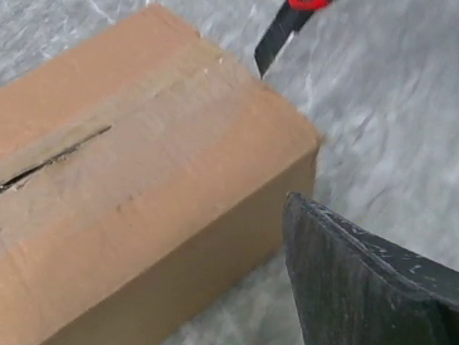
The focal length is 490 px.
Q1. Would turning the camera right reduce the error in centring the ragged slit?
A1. no

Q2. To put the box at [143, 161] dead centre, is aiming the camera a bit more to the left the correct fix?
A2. yes

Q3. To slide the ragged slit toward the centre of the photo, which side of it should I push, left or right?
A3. left

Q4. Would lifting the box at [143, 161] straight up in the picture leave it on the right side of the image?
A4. no

